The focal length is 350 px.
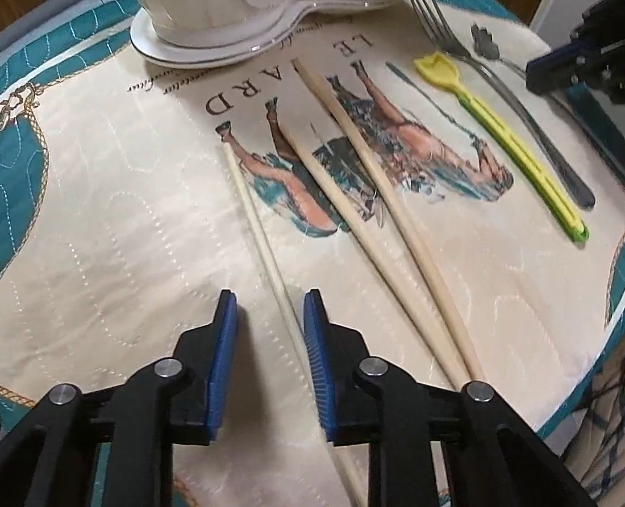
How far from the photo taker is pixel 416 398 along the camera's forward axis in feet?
0.231

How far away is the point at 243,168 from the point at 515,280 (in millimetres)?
134

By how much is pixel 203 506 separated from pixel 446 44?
11.17 inches

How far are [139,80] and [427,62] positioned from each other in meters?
0.171

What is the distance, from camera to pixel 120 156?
0.148 meters

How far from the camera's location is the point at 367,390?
3.01 inches

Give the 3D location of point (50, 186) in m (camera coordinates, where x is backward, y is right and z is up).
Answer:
(-0.139, -0.132, 0.031)

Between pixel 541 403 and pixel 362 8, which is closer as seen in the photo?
pixel 541 403

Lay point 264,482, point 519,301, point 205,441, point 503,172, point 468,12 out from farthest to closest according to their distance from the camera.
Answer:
point 468,12
point 503,172
point 519,301
point 264,482
point 205,441

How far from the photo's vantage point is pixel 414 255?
14.1cm

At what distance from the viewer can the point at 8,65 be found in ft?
0.487

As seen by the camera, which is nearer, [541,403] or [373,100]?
[541,403]

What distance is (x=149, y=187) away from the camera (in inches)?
5.66

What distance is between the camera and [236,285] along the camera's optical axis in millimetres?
133

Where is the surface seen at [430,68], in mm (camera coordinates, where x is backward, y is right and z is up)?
(-177, 73, 106)

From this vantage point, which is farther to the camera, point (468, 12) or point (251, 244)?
point (468, 12)

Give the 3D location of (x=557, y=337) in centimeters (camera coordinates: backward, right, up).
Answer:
(-13.3, 11.7, -4.2)

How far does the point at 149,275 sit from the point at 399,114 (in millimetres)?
142

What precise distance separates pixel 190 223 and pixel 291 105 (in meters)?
0.078

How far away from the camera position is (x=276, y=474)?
11.1 centimetres

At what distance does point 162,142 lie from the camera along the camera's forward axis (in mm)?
152

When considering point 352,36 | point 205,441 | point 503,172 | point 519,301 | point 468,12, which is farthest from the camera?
point 468,12

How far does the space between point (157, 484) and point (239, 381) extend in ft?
0.244
